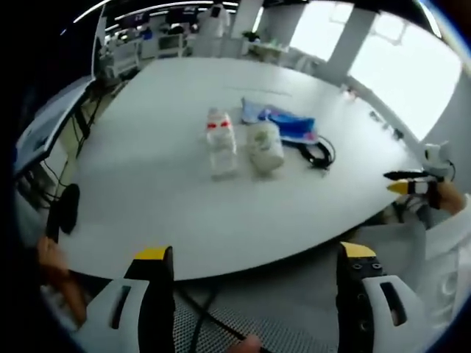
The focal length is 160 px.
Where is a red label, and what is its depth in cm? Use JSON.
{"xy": [224, 125], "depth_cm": 27.3}
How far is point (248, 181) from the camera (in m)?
0.285
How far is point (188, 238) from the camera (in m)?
0.204
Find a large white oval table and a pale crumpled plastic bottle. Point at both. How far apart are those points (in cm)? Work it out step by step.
Large white oval table: pixel (147, 213), depth ≈ 20.5 cm
Pale crumpled plastic bottle: pixel (222, 150), depth ≈ 28.6 cm
Offset across the image ≈ 15.5 cm
Depth offset = 28.6 - 20.5 = 8.1 cm
Straight-line distance = sqrt(offset across the image^2 + depth offset^2) = sqrt(15.5^2 + 8.1^2) = 17.5 cm
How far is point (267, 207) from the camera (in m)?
0.264
